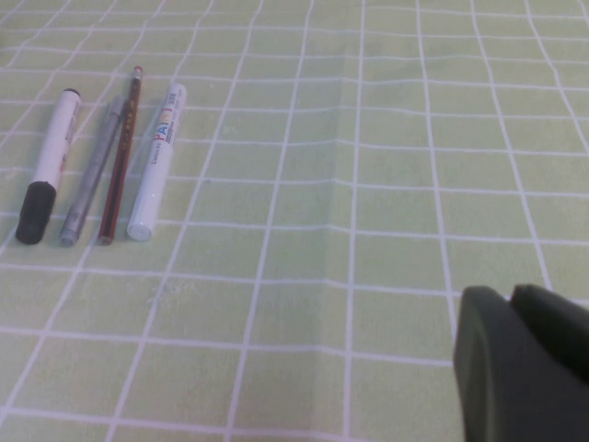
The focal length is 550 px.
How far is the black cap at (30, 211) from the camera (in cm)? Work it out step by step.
True span ≈ 1.6 cm
Edge pixels: (21, 208), (48, 217)
Apparent span = √((48 - 21)² + (217 - 208)²) = 28 px
Distance from the camera = focal length · true span / apparent span = 550 · 1.6 / 28 = 31.4 cm
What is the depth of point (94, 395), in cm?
24.1
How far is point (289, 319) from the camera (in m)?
0.265
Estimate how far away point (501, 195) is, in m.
0.323
